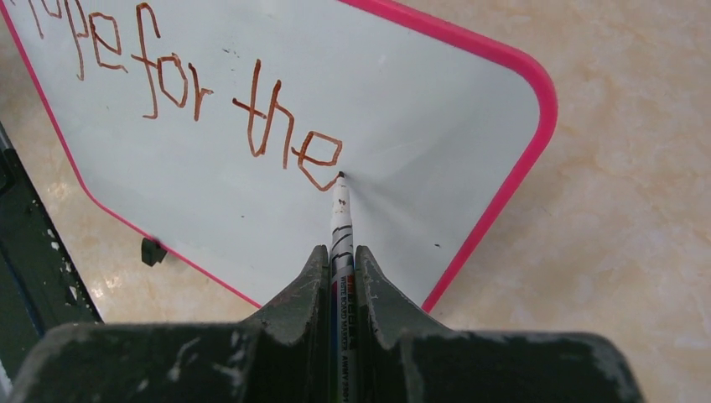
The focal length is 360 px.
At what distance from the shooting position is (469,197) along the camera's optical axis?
0.163 meters

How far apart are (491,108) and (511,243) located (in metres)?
0.226

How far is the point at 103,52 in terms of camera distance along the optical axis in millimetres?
225

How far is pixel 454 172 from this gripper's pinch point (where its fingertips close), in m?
0.059

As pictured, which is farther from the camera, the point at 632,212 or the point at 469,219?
the point at 632,212

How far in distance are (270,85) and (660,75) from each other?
359mm

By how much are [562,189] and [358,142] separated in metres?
0.243

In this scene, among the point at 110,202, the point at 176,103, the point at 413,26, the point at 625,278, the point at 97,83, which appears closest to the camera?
the point at 413,26

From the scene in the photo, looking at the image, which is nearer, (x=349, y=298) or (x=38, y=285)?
(x=349, y=298)

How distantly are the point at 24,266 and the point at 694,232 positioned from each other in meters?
0.681

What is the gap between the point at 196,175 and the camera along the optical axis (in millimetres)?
258

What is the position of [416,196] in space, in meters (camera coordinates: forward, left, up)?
(0.177, -0.029, 0.003)

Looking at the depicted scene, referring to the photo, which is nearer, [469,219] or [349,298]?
[349,298]

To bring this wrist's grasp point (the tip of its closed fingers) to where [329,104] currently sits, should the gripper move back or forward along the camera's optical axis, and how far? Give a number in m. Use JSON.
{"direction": "forward", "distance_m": 0.020}

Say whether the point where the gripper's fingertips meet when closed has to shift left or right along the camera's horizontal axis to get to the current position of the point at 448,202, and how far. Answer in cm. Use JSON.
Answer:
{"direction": "right", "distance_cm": 4.7}

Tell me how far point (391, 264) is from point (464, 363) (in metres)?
0.183

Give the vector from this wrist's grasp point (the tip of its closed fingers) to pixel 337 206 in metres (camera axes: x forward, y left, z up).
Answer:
(0.017, 0.004, 0.019)

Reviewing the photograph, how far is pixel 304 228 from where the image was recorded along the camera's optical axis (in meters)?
0.234

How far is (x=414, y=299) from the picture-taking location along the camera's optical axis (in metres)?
0.222

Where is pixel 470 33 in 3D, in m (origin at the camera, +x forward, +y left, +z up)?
(0.126, -0.040, 0.060)

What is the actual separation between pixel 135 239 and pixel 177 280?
7.2 centimetres

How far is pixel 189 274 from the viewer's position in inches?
14.94

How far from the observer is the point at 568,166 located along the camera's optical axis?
0.330m

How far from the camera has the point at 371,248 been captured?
0.703 ft

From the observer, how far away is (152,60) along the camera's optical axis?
0.209 metres

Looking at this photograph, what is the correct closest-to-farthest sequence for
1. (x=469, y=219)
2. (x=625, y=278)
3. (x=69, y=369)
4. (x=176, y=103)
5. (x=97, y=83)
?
1. (x=69, y=369)
2. (x=469, y=219)
3. (x=176, y=103)
4. (x=97, y=83)
5. (x=625, y=278)

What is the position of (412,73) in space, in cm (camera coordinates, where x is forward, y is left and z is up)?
(14.1, -2.2, 5.1)
